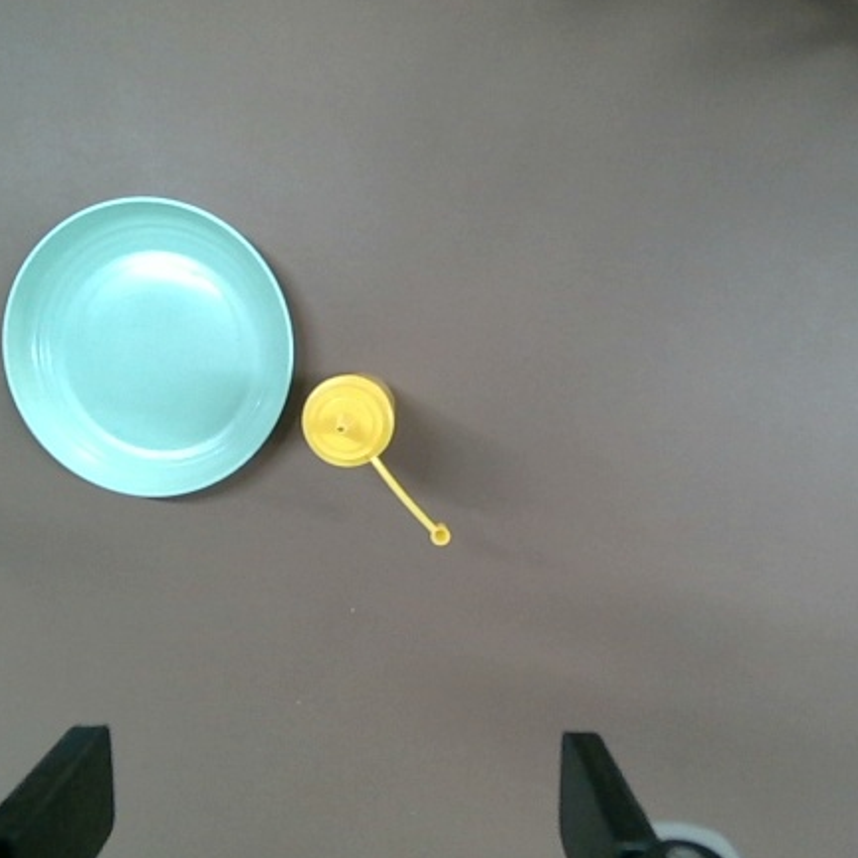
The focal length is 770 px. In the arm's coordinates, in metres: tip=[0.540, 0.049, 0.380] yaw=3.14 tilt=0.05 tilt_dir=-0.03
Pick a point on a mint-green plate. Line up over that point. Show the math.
Mint-green plate: at (147, 325)
Spot straight below the gripper: (398, 491)
Gap right in the image ~ -0.173 m
Gap up in the image ~ 0.119 m
Image right, in the arm's axes = (cos(yaw), sin(yaw)) = (cos(3.14), sin(3.14)) = (-1.000, 0.002)
Image up, in the arm's axes = (-sin(yaw), cos(yaw)) = (-0.002, -1.000)
Move = gap right * image right + gap up * image up = -0.173 * (-1.000, 0.002) + 0.119 * (-0.002, -1.000) = (0.173, -0.119) m
Goal = tip + move = (0.540, 0.049) + (0.173, -0.119) = (0.713, -0.070) m
Distance to move = sqrt(0.173**2 + (-0.119)**2) = 0.210 m
Lined up before the move (within 0.02 m)? 0.210 >= 0.02, so no
